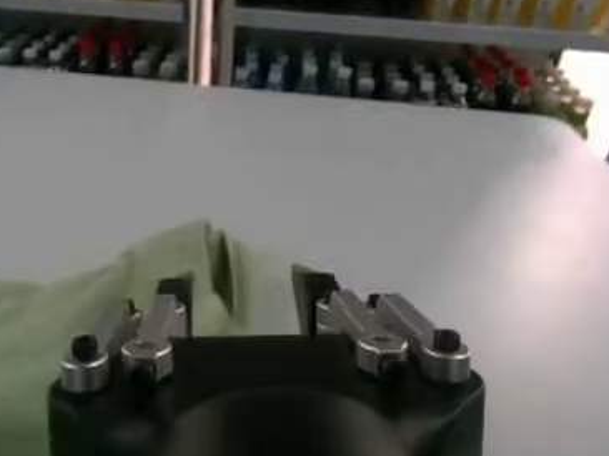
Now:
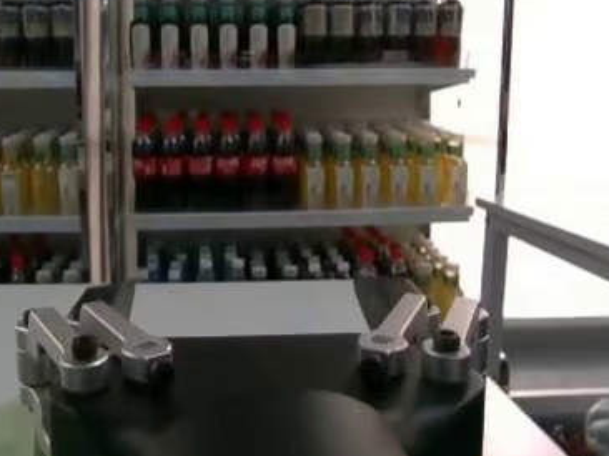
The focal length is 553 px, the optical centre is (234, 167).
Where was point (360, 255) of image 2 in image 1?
[480, 78]
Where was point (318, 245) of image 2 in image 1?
[432, 62]
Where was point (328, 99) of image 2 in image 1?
out of view
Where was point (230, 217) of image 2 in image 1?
[343, 21]
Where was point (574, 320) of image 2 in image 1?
out of view
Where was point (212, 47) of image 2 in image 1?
out of view
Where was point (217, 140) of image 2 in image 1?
out of view
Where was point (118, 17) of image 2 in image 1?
out of view
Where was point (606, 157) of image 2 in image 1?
out of view
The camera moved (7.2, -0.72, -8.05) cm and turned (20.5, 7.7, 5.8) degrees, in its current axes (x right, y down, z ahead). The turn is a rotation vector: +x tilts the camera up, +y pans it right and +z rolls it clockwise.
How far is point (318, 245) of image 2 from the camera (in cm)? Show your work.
In image 1: (432, 62)
Lens distortion: small
With the camera's turn undone = (432, 62) rotated by (-20.5, -7.7, -5.8) degrees = (349, 247)
Parallax in x = 349 - 318 = 31 px
Pixels from centre = 349 - 234 = 115 px
Depth = (focal length * move right - pixels from centre * move ahead) / parallax = (553 * 7.2 - 115 * (-8.05)) / 31 = (3981.6 - (-925.75)) / 31 = 4907.35 / 31 = 158.3 cm
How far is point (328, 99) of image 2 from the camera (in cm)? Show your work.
In image 1: out of view, so can't triangulate
Depth by eye: about 171.0 cm
